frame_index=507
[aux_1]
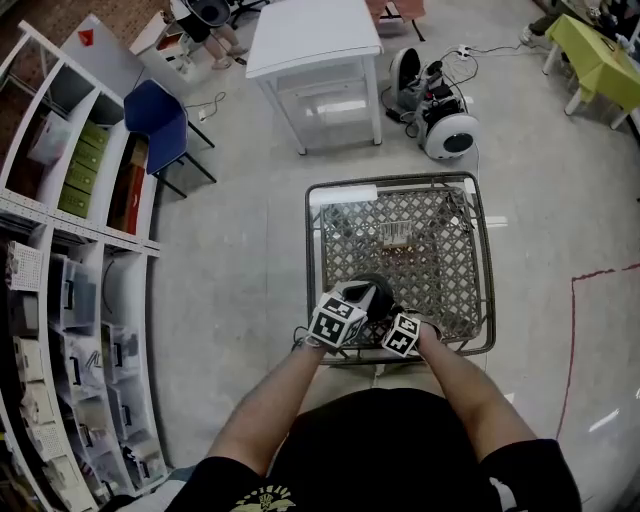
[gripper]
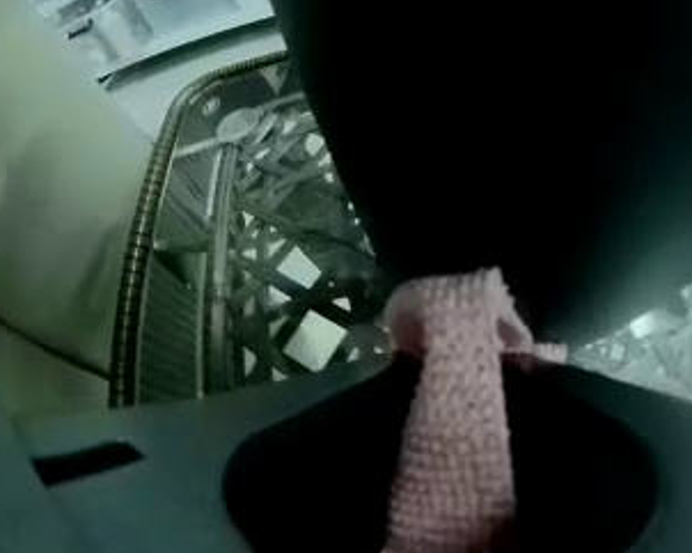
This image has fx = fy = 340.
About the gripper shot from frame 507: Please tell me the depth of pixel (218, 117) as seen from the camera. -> Approximately 245mm.
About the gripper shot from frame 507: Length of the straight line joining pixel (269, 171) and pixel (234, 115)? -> Looks like 65mm.
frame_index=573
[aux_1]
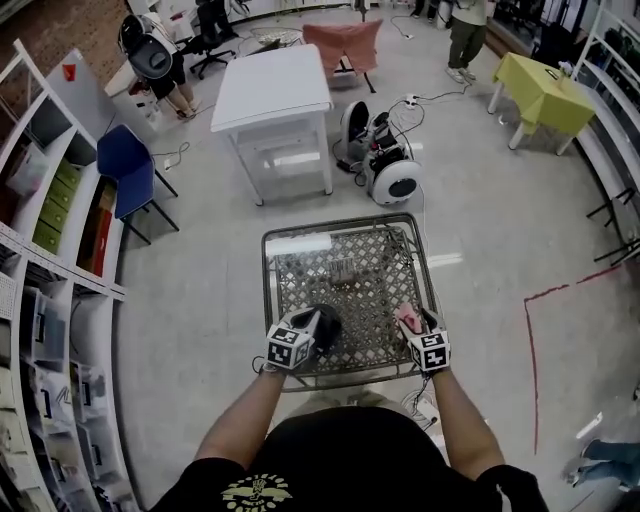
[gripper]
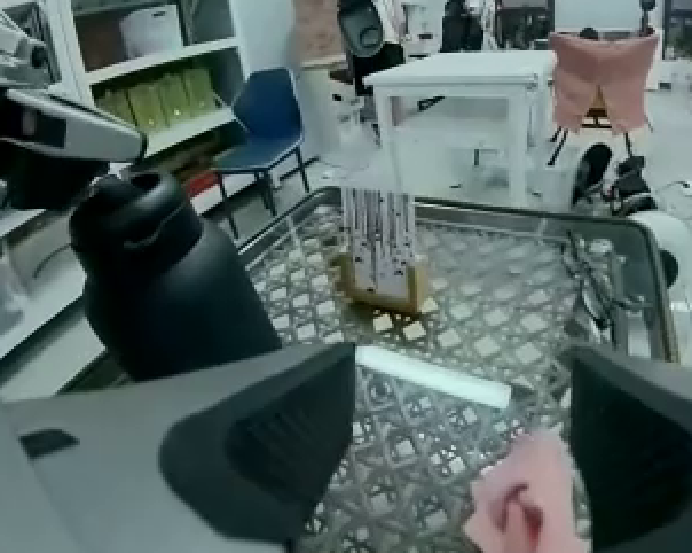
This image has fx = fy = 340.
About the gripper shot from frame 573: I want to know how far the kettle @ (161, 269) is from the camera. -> 249mm.
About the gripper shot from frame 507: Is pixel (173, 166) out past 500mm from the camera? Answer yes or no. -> no
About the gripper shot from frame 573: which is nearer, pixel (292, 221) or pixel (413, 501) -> That's pixel (413, 501).
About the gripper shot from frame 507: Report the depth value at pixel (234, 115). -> Its depth is about 242mm.
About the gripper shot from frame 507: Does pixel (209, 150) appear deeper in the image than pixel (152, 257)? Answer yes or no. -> yes
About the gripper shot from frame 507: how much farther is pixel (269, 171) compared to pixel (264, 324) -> Around 39mm, I think.
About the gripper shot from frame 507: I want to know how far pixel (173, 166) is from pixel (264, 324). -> The distance is about 136mm.
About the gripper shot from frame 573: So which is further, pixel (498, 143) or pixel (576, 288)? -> Farther: pixel (498, 143)
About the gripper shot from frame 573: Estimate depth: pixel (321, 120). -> About 2861mm.
